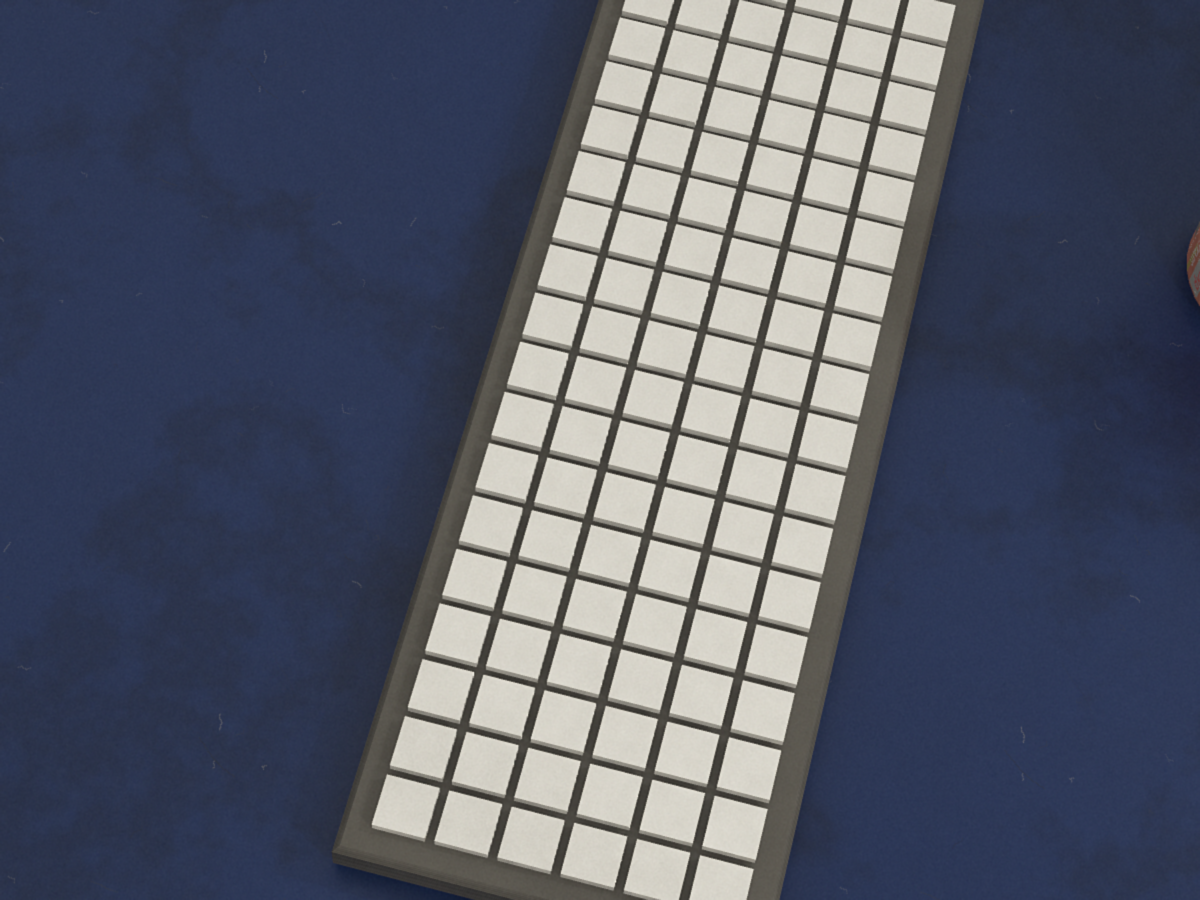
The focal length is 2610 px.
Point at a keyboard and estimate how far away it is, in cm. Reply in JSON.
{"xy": [668, 460], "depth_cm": 82.5}
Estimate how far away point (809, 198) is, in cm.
86.9
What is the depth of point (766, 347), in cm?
84.6
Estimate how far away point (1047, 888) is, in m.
0.782
